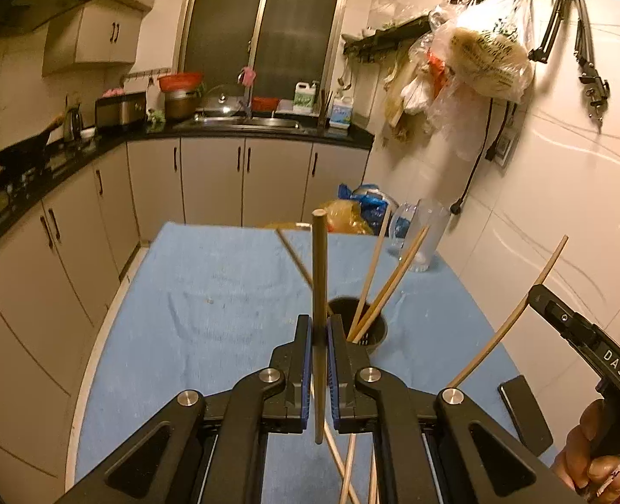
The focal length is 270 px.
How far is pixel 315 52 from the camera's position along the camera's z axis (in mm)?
1561

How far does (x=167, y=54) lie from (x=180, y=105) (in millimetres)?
498

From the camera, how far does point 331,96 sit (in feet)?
5.33

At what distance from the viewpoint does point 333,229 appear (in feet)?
3.42

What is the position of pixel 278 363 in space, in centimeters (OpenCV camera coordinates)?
(-1.1, 3.8, 8.4)

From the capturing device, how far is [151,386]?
270 mm

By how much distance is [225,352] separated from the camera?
342mm

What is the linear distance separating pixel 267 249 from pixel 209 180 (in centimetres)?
105.3

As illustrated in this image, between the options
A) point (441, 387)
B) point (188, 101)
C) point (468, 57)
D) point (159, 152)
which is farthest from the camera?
point (188, 101)

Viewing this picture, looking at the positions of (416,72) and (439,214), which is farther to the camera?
(416,72)

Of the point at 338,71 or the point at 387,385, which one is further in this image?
the point at 338,71

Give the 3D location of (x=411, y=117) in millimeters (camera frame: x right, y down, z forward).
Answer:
(414, -559, 943)

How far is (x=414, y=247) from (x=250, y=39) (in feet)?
6.45

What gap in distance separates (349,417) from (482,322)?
542 mm

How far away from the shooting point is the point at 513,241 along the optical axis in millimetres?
527

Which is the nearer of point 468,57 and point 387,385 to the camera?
point 387,385

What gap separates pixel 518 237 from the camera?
0.51 meters

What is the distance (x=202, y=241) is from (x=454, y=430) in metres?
0.57

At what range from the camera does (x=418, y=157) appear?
0.96m

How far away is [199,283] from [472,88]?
0.83 m

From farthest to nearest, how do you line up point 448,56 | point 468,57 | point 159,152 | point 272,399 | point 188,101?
point 188,101
point 159,152
point 448,56
point 468,57
point 272,399

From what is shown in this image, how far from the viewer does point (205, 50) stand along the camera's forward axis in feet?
4.60

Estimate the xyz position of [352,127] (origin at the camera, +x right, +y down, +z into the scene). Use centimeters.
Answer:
(28.9, -86.1, 168.5)
